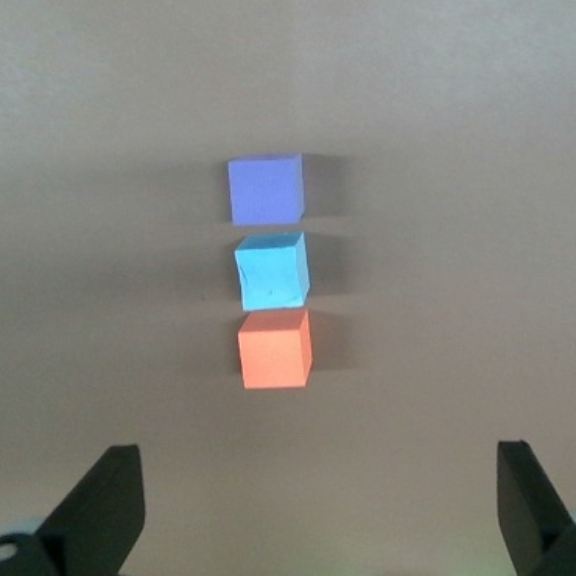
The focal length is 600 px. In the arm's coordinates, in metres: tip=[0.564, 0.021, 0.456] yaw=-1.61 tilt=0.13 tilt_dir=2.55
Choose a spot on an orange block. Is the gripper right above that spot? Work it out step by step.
Orange block: at (274, 338)
Going straight down, the gripper lands at: (377, 188)
Gap right in the picture ≈ -0.100 m
Gap up in the picture ≈ -0.140 m
Picture right, in the arm's axes = (cos(yaw), sin(yaw)) = (cos(-1.61), sin(-1.61)) = (-0.039, -0.999)
Picture up, in the arm's axes = (-sin(yaw), cos(yaw)) = (0.999, -0.039)
Move = gap right × picture right + gap up × picture up = -0.100 × (-0.039, -0.999) + (-0.140) × (0.999, -0.039) = (-0.136, 0.105) m
New position = tip + move = (0.564, 0.021) + (-0.136, 0.105) = (0.428, 0.126) m
Distance to move = √((-0.136)² + 0.105²) = 0.172 m
Lined up (within 0.02 m)? 0.172 ≥ 0.02, so no
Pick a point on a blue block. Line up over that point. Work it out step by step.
Blue block: at (271, 262)
Going straight down, the gripper lands at: (377, 188)
Gap right in the picture ≈ -0.101 m
Gap up in the picture ≈ -0.066 m
Picture right, in the arm's axes = (cos(yaw), sin(yaw)) = (cos(-1.61), sin(-1.61)) = (-0.039, -0.999)
Picture up, in the arm's axes = (-sin(yaw), cos(yaw)) = (0.999, -0.039)
Move = gap right × picture right + gap up × picture up = -0.101 × (-0.039, -0.999) + (-0.066) × (0.999, -0.039) = (-0.062, 0.103) m
New position = tip + move = (0.564, 0.021) + (-0.062, 0.103) = (0.502, 0.124) m
Distance to move = √((-0.062)² + 0.103²) = 0.120 m
Lined up to begin with (within 0.02 m)? 0.120 ≥ 0.02, so no
